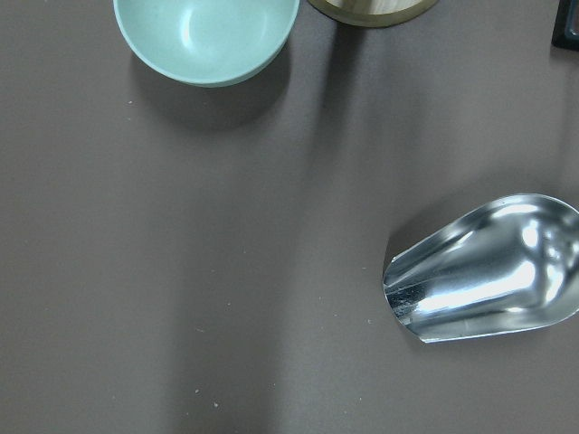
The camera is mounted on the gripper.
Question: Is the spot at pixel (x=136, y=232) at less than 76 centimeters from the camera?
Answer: yes

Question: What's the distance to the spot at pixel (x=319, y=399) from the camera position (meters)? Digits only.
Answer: 0.339

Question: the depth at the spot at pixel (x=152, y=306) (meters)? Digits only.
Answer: 0.348

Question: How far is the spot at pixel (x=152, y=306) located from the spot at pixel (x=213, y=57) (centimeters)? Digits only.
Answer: 21.3

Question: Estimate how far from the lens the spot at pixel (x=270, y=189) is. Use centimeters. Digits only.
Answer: 34.6

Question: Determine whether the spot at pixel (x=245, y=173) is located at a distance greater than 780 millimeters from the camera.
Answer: no

